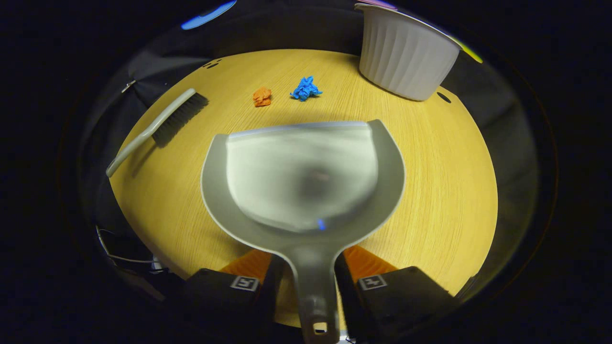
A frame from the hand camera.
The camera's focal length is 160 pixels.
Operator: Need the closer of the spot at (382,188) and the orange scrap @ (261,96) to the camera.
Robot: spot at (382,188)
Operator: How long would a straight line from the spot at (243,156) to the blue scrap @ (305,89) be? [millimetres] Number only.
Robot: 153
Operator: How far away from the viewer does the spot at (332,180) sit? [millimetres] Number only.
Robot: 159
Operator: For this image, determine the depth of the blue scrap @ (305,89). [millimetres] Number only.
Robot: 207
Operator: Estimate the distance that separates the orange scrap @ (261,96) and the spot at (372,113). [millimetres] Number only.
Robot: 183
Operator: Depth to the spot at (285,165), please. [millimetres] Number only.
Robot: 167
